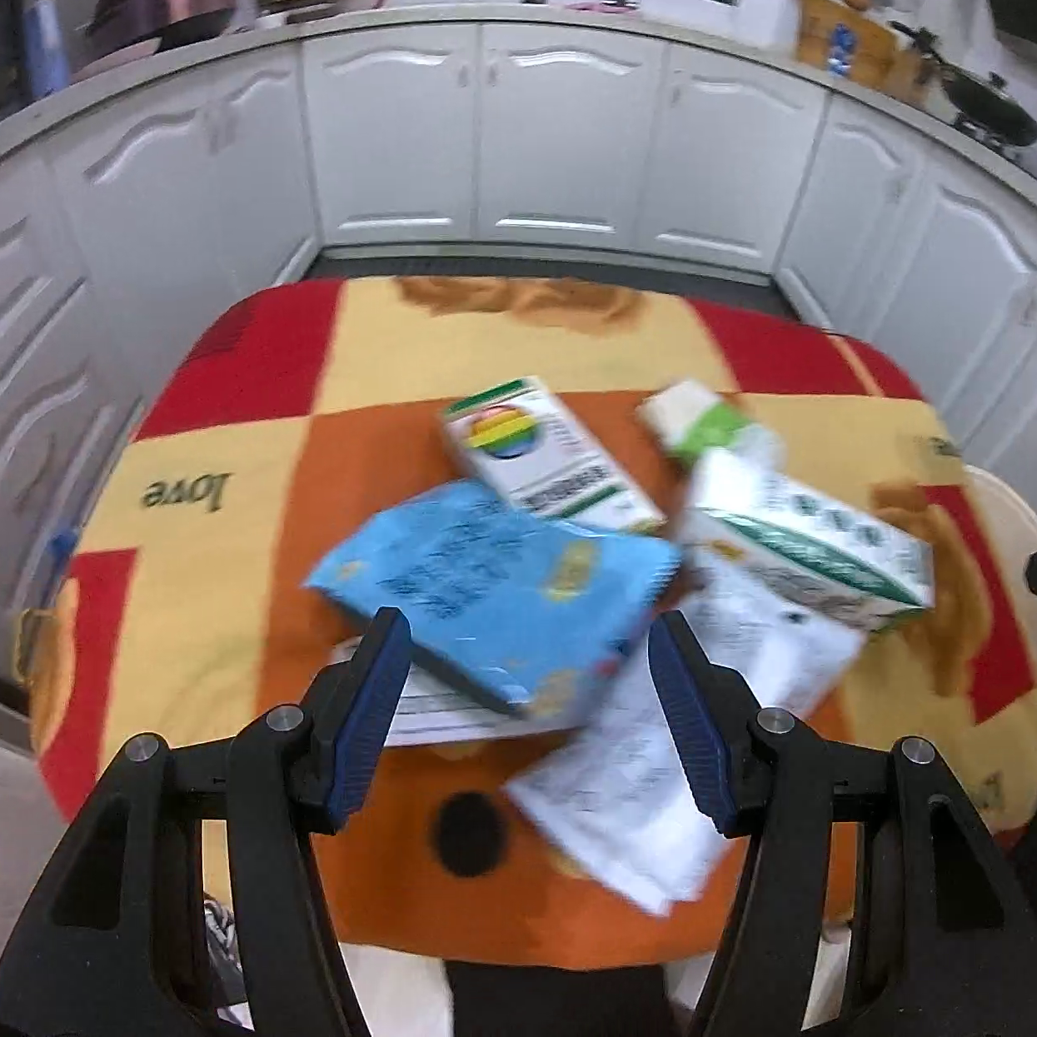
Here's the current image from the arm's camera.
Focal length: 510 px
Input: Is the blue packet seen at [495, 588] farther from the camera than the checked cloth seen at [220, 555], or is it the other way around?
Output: The checked cloth is farther.
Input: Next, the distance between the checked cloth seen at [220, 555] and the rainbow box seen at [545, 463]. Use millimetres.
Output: I'd say 160 millimetres.
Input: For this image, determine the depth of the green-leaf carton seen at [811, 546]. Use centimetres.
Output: 17.9 centimetres, roughly.
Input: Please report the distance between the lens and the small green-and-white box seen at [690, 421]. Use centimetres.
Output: The depth is 25.4 centimetres.
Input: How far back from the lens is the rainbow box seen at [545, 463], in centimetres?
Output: Close to 22.1 centimetres.
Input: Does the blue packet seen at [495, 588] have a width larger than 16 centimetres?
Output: No
